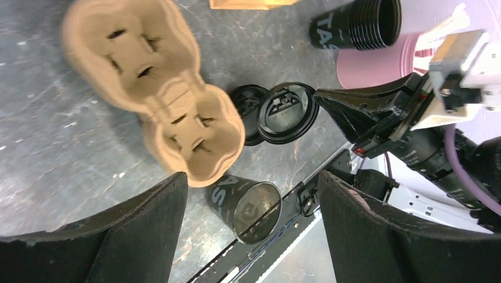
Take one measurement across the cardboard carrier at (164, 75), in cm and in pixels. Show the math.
Real span ≈ 10.0 cm
Edges: (125, 110), (198, 45)
Span in pixels = √((198 - 125)² + (110 - 45)²) = 98 px
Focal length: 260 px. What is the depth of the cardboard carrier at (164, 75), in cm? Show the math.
Depth = focal length × real span / span in pixels = 260 × 10.0 / 98 = 26.5 cm
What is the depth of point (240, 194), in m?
0.330
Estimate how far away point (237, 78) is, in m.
0.401
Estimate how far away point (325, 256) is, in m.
0.666
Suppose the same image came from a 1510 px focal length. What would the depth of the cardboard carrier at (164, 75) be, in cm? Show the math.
Depth = focal length × real span / span in pixels = 1510 × 10.0 / 98 = 154.1 cm
